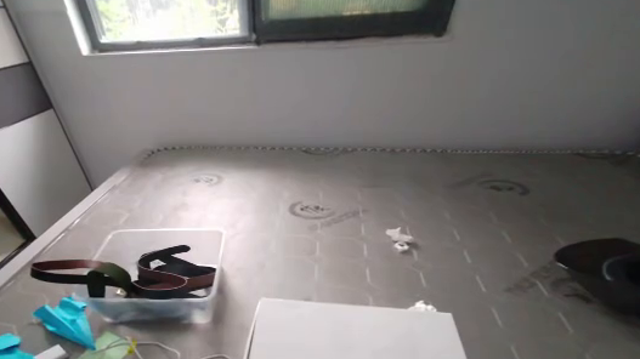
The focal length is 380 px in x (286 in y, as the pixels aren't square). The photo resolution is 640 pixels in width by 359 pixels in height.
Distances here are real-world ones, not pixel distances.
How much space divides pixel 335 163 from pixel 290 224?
0.535 meters

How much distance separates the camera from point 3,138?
128.9 centimetres

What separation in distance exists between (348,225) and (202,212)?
0.483 metres

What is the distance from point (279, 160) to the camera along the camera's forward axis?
1637 mm

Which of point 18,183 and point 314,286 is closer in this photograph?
point 314,286

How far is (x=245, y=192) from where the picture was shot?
4.472 ft

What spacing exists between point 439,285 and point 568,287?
0.279 m

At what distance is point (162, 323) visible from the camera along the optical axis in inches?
28.27

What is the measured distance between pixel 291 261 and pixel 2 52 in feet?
4.827

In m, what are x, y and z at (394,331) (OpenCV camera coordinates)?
(0.128, 0.338, 0.621)

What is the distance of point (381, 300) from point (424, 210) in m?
0.491

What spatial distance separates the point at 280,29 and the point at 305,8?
0.118m

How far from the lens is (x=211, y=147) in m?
1.781

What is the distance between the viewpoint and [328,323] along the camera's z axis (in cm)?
62.4

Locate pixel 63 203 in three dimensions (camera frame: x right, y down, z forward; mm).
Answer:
(-1209, 131, 1599)

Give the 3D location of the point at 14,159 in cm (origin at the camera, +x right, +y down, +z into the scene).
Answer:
(-119.4, -12.1, 132.8)

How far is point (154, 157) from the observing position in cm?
171.1

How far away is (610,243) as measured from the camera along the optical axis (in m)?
0.948

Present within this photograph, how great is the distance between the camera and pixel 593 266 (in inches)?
36.25
